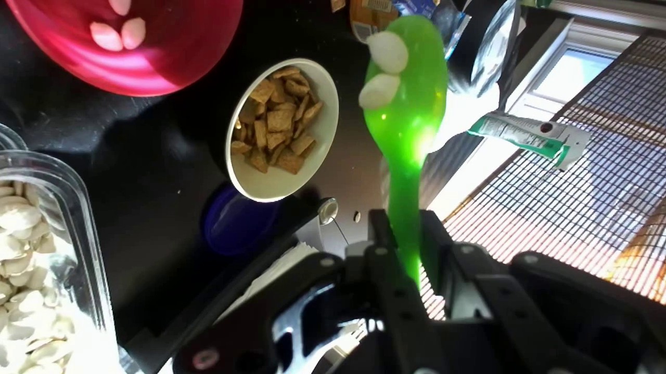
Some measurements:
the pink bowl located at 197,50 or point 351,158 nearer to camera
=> the pink bowl located at 197,50
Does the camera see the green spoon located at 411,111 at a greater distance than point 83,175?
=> nope
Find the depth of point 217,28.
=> around 24.9 cm
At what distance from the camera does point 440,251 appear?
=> around 13.4 cm
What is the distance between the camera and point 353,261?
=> around 12.9 cm
